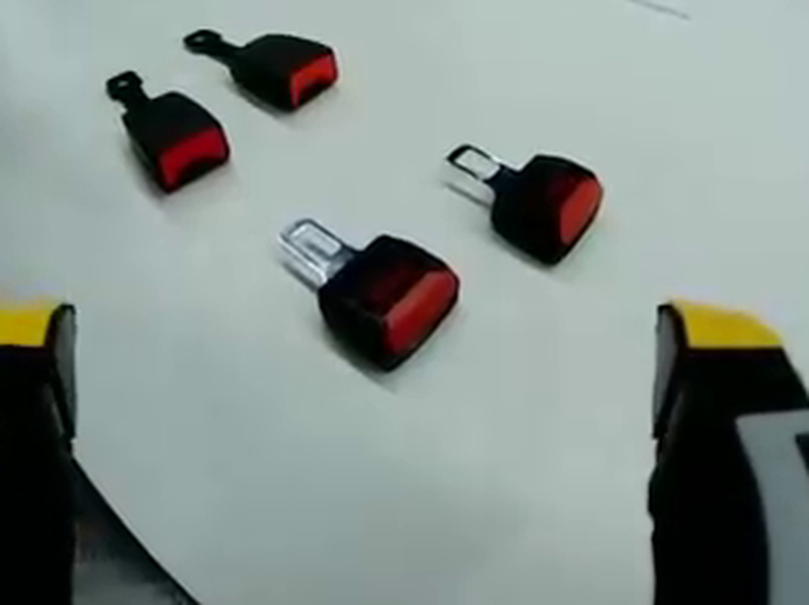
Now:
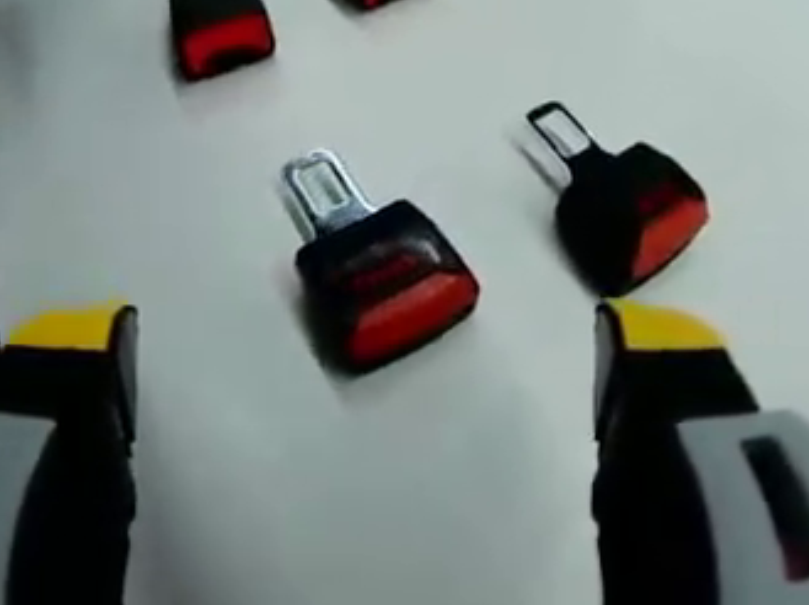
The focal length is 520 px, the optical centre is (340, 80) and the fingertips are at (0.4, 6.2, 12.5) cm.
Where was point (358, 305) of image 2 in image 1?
[382, 313]
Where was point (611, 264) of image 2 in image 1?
[544, 241]
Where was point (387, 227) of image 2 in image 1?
[379, 255]
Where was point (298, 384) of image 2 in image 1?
[348, 389]
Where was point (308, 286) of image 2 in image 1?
[331, 316]
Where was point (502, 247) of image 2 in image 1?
[460, 251]
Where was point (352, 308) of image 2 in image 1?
[378, 317]
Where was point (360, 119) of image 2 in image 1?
[316, 192]
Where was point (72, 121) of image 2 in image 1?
[68, 245]
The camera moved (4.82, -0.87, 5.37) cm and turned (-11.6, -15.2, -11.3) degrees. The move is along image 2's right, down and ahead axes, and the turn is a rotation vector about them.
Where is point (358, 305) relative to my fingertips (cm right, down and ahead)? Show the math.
In image 1: (382, 313)
Lens distortion: significant, but it mostly cancels in the depth
Corrected for the turn = (382, 313) rotated by (11.6, 15.2, 11.3) degrees = (482, 220)
Parallax in x = 482 - 358 = 124 px
Pixels from centre = 482 - 340 = 142 px
Depth = (focal length * move right - pixels from centre * move ahead) / parallax = (520 * 4.82 - 142 * 5.37) / 124 = (2506.4 - 762.54) / 124 = 1743.86 / 124 = 14.1 cm
Right of the camera ~ 0.5 cm
Down from the camera ~ 6.5 cm
Offset = (right, down, depth) - fingertips = (0.5, 6.5, 14.1) - (0.4, 6.2, 12.5) = (0.1, 0.3, 1.6) cm
Between the fingers? no
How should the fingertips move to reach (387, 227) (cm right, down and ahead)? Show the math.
In image 1: (379, 255)
Lens distortion: small
Corrected for the turn = (379, 255) rotated by (11.6, 15.2, 11.3) degrees = (492, 167)
Parallax in x = 492 - 387 = 105 px
Pixels from centre = 492 - 340 = 152 px
Depth = (focal length * move right - pixels from centre * move ahead) / parallax = (520 * 4.82 - 152 * 5.37) / 105 = (2506.4 - 816.24) / 105 = 1690.16 / 105 = 16.1 cm
Right of the camera ~ 1.5 cm
Down from the camera ~ 4.7 cm
Offset = (right, down, depth) - fingertips = (1.5, 4.7, 16.1) - (0.4, 6.2, 12.5) = (1.1, -1.5, 3.6) cm
Between the fingers? no
